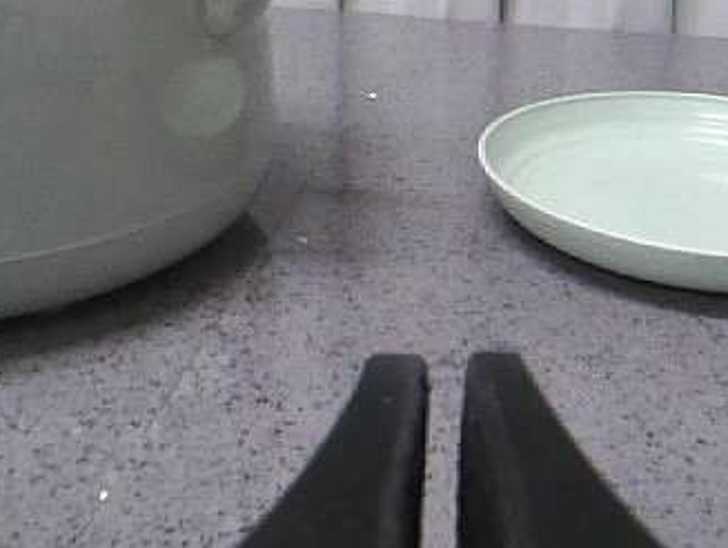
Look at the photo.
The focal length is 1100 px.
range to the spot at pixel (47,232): 36 centimeters.
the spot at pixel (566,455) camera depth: 9 centimeters.
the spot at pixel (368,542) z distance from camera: 8 centimeters.
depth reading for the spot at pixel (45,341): 39 centimeters.
